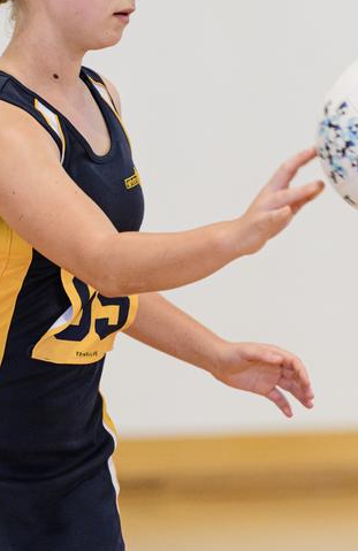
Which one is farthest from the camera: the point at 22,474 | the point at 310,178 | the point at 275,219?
the point at 310,178

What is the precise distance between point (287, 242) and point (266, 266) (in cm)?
18

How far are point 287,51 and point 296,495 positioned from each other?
5.96ft

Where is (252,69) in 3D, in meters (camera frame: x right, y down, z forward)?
(0.30, -0.84, 17.41)

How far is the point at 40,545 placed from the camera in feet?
19.7

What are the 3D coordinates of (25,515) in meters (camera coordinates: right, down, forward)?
(-0.22, 0.34, 6.04)

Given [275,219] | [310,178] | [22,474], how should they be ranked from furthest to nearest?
[310,178] → [22,474] → [275,219]

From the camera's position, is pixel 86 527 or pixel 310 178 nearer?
pixel 86 527

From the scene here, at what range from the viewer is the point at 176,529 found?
606 inches

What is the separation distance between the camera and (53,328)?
19.6 feet

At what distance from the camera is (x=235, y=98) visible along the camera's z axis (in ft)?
56.9

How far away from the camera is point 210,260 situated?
17.3 ft

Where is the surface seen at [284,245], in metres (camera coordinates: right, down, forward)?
(0.44, -0.12, 17.71)

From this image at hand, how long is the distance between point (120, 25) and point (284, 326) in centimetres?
1160

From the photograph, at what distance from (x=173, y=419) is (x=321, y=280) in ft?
3.50

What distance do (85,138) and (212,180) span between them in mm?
11152

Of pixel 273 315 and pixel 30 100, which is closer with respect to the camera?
pixel 30 100

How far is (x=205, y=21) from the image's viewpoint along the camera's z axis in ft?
56.5

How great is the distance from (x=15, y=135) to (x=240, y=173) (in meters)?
11.6

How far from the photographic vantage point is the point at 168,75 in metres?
17.1

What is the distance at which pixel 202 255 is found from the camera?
5.27 meters

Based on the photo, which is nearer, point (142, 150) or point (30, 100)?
point (30, 100)

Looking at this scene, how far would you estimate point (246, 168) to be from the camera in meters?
17.3
